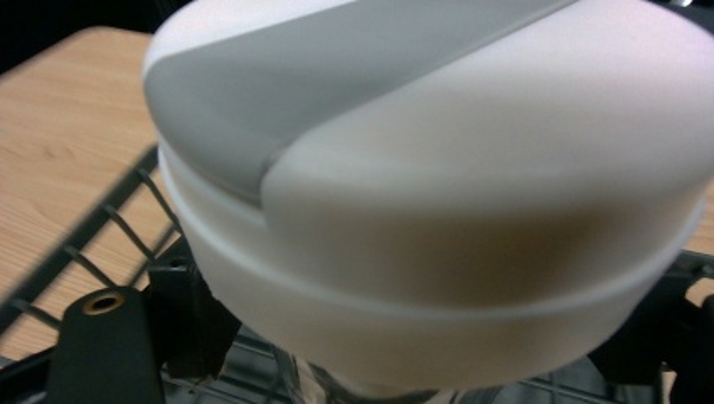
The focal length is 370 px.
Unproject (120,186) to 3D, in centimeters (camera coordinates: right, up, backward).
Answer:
(-9.1, 0.7, -14.0)

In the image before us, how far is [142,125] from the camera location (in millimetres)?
326

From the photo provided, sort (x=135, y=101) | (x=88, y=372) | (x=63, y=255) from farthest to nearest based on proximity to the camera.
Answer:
(x=135, y=101) > (x=63, y=255) > (x=88, y=372)

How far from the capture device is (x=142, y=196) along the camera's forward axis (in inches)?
10.76

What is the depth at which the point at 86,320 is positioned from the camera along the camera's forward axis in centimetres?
6.0

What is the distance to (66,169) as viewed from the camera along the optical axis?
292 millimetres

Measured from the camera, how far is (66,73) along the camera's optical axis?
0.384m

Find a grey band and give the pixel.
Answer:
[302, 85]

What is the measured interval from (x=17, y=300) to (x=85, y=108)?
303 mm

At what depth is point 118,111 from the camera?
0.340 meters

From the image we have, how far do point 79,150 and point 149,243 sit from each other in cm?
13.2

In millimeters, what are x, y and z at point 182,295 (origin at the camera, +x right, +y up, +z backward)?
(-34, -18, -71)

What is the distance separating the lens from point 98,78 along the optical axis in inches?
14.90

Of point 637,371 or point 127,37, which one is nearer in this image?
point 637,371

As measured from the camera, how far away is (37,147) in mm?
309

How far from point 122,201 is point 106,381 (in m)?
0.112

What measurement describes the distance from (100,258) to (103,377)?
0.231 metres

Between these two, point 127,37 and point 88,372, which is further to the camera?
point 127,37
